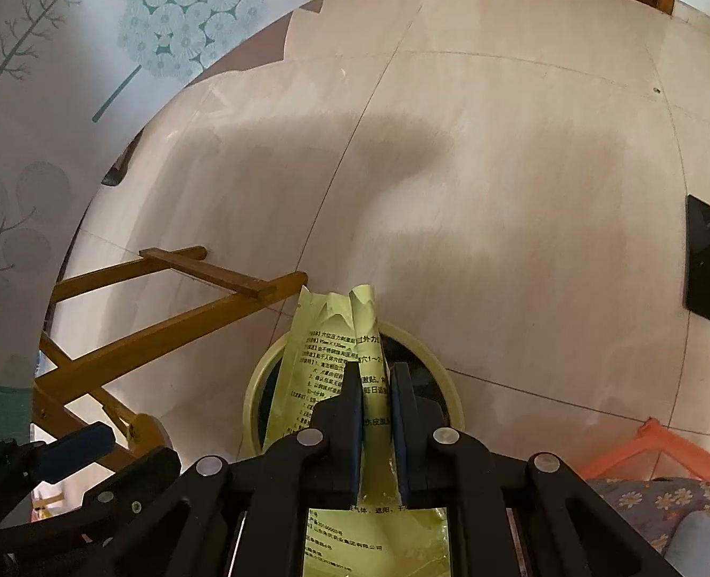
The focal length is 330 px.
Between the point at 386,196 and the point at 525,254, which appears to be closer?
the point at 525,254

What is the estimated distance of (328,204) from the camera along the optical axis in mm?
499

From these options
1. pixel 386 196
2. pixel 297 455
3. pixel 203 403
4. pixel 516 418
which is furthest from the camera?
pixel 203 403

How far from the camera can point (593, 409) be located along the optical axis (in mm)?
304

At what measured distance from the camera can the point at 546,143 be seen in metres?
0.385

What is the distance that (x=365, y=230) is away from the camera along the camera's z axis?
0.465m

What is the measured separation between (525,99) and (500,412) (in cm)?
47.0

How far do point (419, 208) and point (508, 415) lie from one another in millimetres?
297

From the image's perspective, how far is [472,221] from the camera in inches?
16.07

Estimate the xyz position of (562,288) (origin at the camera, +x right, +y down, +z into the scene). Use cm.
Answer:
(25.5, -0.1, 34.7)

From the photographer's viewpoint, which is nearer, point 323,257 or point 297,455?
point 297,455

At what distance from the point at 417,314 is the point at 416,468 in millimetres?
345

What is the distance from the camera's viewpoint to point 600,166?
34.8 cm

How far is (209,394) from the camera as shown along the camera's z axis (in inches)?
21.67

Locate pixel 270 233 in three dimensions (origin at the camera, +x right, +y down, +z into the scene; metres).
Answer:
(-0.143, -0.092, 0.533)

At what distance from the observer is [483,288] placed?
0.387m

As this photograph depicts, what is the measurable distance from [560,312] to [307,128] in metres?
0.520
